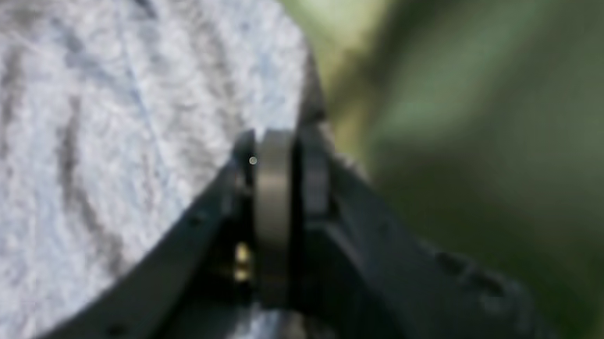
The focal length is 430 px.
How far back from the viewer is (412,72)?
0.152m

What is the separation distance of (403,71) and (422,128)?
0.87 inches

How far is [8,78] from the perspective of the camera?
15.1 centimetres

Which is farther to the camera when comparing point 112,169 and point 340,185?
point 112,169

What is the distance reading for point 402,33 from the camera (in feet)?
0.513

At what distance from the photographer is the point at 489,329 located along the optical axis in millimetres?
59

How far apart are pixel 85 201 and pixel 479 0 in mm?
154

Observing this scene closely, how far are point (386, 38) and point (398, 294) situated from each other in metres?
0.114

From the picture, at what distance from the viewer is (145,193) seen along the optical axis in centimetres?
13.8

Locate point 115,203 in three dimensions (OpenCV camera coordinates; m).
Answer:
(-0.062, 0.011, 0.139)

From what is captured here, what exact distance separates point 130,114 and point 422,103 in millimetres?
100

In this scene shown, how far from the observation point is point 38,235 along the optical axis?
0.146 metres

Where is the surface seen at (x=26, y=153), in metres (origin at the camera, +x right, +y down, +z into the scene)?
(-0.097, -0.005, 0.146)

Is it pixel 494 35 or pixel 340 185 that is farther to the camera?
pixel 494 35

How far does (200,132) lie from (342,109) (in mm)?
49

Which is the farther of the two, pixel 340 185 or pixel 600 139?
pixel 600 139

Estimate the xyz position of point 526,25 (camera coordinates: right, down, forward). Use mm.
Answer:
(78, -50, 153)

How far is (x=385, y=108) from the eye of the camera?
150mm

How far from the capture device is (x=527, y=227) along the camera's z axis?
136mm

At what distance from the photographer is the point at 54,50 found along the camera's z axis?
0.154 metres

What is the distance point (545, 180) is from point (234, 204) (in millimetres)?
104
